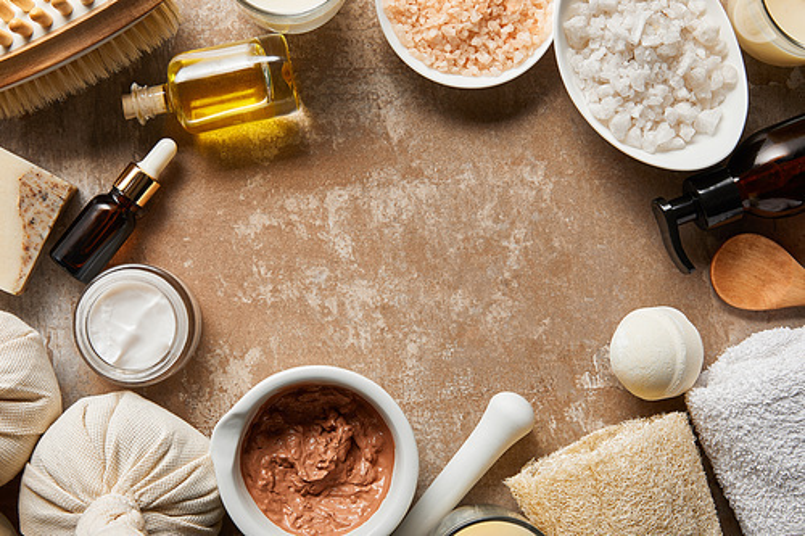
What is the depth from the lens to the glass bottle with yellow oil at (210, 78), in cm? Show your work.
Edge pixels: (122, 107), (292, 71)
True size across the view ≈ 9.7 cm
Size in pixels = √((292 - 122)² + (107 - 71)²) = 174 px
Focal length ≈ 1180 px
Distance from the camera = focal length · true size / size in pixels = 1180 · 9.7 / 174 = 65.8 cm
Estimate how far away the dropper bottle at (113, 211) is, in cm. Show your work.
Edge pixels: (171, 139), (67, 272)
True size across the view ≈ 9.5 cm
Size in pixels = √((171 - 67)² + (272 - 139)²) = 169 px
Distance from the camera = focal length · true size / size in pixels = 1180 · 9.5 / 169 = 66.3 cm
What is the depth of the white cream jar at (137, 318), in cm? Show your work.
Edge pixels: (73, 325), (201, 325)
True size across the view ≈ 7.1 cm
Size in pixels = 201 - 73 = 128 px
Distance from the camera = focal length · true size / size in pixels = 1180 · 7.1 / 128 = 65.5 cm
